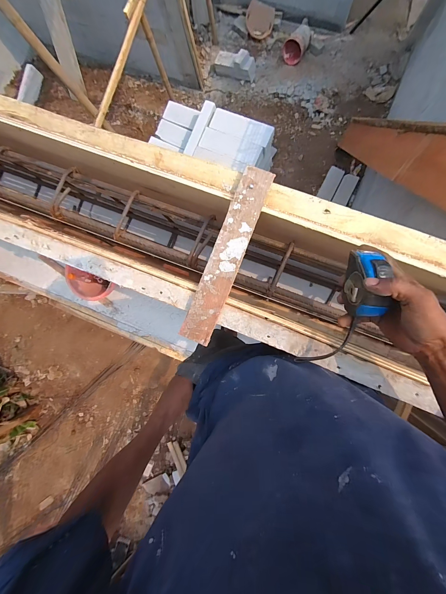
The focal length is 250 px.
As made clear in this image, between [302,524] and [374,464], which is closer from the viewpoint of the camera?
[302,524]

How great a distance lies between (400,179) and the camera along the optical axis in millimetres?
1523

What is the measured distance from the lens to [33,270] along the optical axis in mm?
1406

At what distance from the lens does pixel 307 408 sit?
281mm

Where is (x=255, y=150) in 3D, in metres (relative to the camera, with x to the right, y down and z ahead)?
(0.291, -1.300, 2.174)

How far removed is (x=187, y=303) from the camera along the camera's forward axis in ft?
1.372

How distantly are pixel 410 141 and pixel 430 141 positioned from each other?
0.221m

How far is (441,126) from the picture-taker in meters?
1.304

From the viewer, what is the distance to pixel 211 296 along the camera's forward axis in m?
0.401

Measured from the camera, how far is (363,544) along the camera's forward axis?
15.8cm

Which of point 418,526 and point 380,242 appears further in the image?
point 380,242

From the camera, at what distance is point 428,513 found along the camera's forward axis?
0.553 feet

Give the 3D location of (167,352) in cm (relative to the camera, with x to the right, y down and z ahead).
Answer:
(-30.6, 30.9, 136.0)

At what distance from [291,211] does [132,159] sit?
0.935 feet

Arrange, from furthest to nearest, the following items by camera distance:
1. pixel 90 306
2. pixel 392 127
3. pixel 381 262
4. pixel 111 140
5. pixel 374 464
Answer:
1. pixel 392 127
2. pixel 90 306
3. pixel 111 140
4. pixel 381 262
5. pixel 374 464

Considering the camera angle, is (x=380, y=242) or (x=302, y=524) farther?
(x=380, y=242)

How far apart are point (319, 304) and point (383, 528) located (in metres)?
0.335

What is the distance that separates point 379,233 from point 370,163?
2.215m

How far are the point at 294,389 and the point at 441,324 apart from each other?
0.173 meters

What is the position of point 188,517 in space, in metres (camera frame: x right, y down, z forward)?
(-0.030, 0.195, 0.216)

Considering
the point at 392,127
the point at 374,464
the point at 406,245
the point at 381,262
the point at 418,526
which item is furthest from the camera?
the point at 392,127

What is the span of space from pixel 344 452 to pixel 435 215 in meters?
1.669

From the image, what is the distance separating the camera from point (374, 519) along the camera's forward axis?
0.547ft
